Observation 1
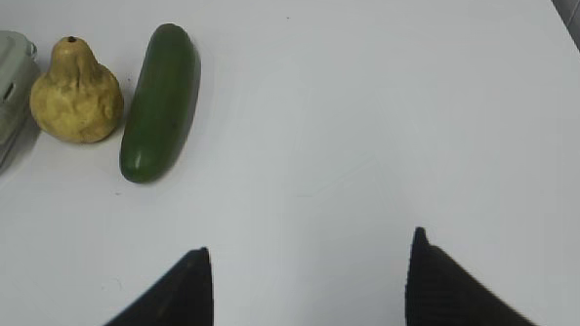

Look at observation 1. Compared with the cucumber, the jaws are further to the right in the image.
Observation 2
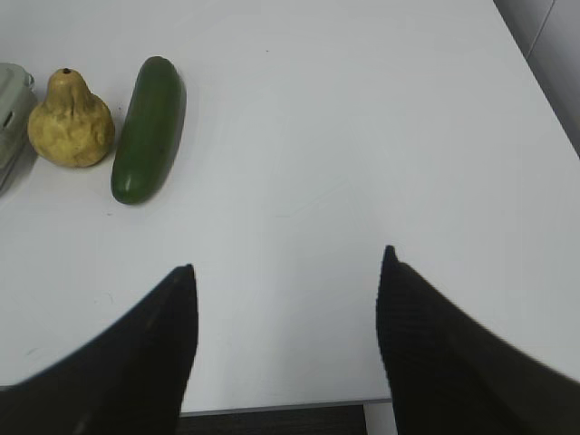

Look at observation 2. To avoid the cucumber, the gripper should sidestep right.
